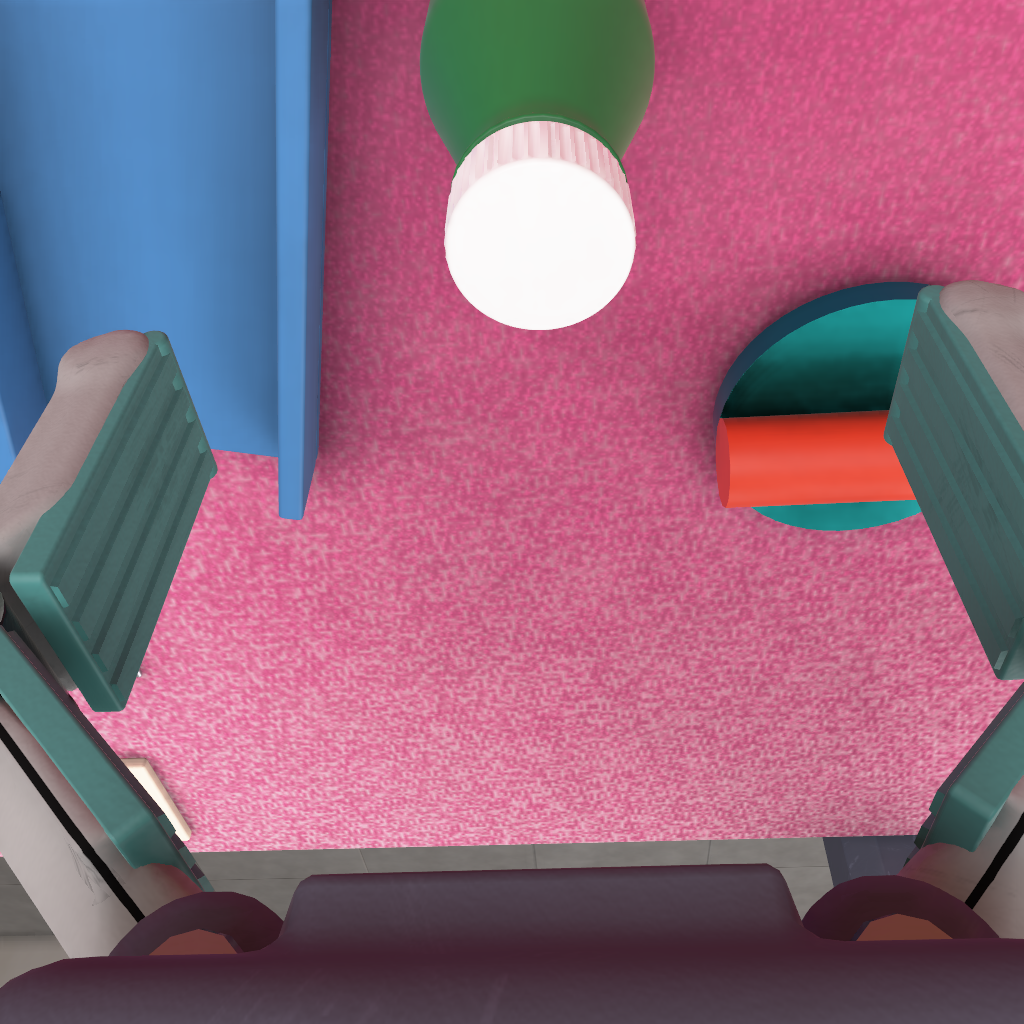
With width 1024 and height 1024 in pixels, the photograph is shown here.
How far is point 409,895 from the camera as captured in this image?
0.06m

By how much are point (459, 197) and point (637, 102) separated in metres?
0.07

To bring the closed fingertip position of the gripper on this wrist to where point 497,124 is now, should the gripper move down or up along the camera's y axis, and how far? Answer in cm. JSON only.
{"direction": "up", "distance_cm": 5.1}

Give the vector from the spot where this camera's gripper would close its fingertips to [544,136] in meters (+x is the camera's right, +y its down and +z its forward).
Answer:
(0.002, -0.046, 0.033)

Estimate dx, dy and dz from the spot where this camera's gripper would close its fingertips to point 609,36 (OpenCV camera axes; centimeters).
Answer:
(1.7, -8.1, 7.0)

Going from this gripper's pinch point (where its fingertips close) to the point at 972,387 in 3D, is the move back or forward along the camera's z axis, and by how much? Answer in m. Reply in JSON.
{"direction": "back", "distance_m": 0.025}

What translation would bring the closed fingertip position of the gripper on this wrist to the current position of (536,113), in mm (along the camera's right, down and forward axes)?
(1, -53, 40)

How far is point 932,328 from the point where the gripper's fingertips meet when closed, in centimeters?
5.0

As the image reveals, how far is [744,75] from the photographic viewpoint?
31.7cm

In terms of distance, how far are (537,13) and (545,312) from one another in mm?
67

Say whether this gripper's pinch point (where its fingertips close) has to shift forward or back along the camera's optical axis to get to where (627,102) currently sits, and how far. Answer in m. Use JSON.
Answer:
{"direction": "forward", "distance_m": 0.071}

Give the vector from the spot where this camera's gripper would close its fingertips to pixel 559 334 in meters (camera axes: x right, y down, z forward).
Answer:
(0.015, -0.052, 0.253)

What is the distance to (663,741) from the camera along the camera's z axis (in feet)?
1.94

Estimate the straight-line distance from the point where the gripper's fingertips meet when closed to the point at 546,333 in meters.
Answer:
0.26

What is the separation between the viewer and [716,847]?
223.4 cm

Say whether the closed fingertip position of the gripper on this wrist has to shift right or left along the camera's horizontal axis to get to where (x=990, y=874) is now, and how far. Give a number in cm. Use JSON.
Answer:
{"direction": "right", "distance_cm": 3.3}

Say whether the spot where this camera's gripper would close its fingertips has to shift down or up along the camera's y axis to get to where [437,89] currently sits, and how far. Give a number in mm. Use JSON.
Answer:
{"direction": "up", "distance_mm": 74}

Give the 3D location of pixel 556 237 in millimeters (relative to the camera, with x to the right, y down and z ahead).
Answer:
(8, -48, 172)

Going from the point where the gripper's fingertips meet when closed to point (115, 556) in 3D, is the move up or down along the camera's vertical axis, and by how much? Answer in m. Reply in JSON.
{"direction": "down", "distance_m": 0.023}

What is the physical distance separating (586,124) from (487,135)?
0.02 m
